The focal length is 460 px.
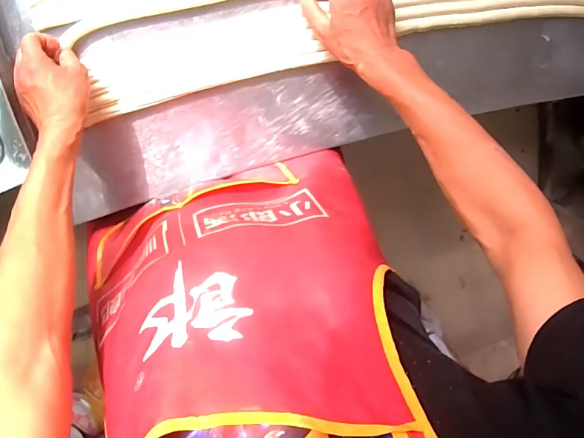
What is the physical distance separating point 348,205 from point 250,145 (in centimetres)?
18.2

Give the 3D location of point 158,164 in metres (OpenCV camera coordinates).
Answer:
(-0.173, -0.073, 0.573)

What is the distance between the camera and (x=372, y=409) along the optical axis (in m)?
0.214

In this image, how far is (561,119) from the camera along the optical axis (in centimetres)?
161.0

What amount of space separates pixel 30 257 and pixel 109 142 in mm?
258

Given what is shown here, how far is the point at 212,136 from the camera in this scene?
57.1 centimetres

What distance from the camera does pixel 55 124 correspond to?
0.403m

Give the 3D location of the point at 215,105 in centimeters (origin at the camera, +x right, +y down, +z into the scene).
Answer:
(-9.5, -14.5, 55.9)

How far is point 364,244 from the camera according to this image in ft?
1.316

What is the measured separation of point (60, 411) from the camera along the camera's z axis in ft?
0.937

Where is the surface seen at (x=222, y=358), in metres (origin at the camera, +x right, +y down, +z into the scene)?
(-0.035, 0.070, 0.221)

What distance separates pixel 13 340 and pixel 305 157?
1.381ft

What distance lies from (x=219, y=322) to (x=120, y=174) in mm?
384

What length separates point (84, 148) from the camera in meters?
0.544

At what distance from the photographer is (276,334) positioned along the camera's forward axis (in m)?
0.251

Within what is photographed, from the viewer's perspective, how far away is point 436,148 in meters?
0.441
